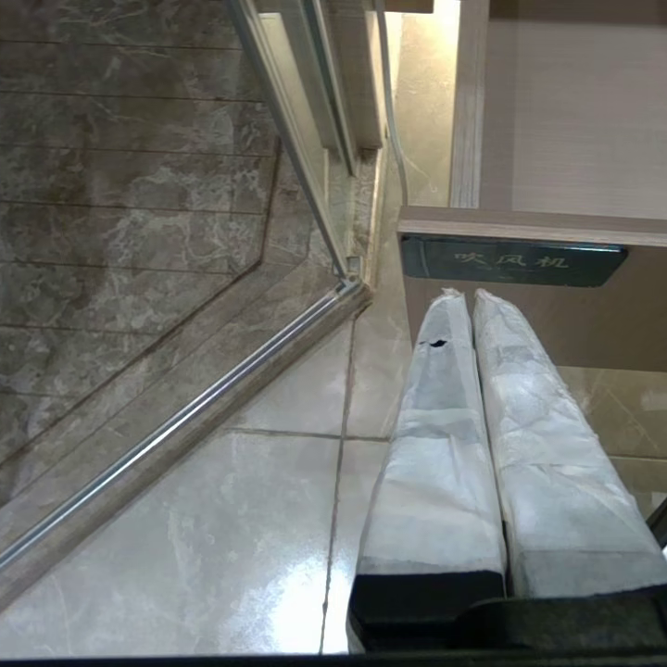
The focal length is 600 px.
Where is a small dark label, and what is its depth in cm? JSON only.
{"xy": [514, 260], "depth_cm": 26.6}
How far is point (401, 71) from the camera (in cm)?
71.7
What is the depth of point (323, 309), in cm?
61.1
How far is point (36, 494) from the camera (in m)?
0.566
